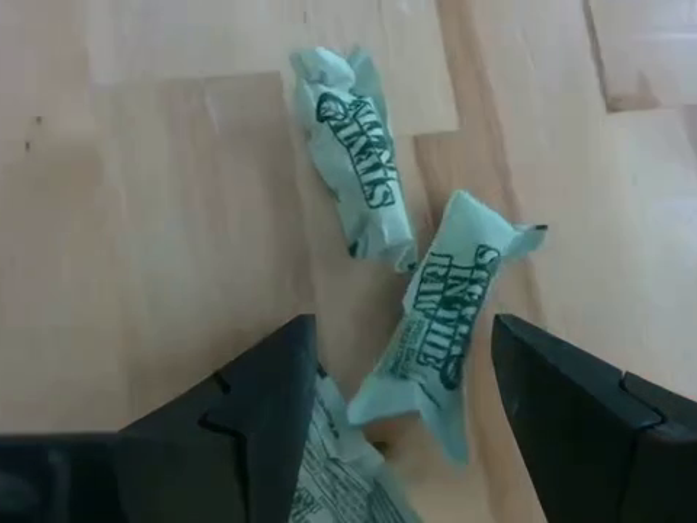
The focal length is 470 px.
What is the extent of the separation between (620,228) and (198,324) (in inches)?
4.30

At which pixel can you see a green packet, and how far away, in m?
(440, 323), 0.103 m

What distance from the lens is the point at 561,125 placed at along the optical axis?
4.86 inches

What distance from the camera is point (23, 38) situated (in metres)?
0.109

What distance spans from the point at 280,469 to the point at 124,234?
63 millimetres

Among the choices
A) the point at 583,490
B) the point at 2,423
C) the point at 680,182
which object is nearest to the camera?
the point at 583,490

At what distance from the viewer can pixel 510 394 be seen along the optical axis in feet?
0.311

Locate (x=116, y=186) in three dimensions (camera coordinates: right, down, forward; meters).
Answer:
(-0.052, -0.017, 0.108)

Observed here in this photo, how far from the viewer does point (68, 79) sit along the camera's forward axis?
10.9 cm

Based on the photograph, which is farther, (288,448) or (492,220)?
(492,220)

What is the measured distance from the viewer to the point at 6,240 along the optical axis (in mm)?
104

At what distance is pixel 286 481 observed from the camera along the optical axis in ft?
0.272

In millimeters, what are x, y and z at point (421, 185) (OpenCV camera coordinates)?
(18, -19, 117)

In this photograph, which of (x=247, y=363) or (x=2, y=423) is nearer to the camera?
(x=247, y=363)

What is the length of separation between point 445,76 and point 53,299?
106 mm

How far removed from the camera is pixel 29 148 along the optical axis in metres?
0.107

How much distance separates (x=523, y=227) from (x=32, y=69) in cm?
12.1

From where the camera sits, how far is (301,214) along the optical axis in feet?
0.369
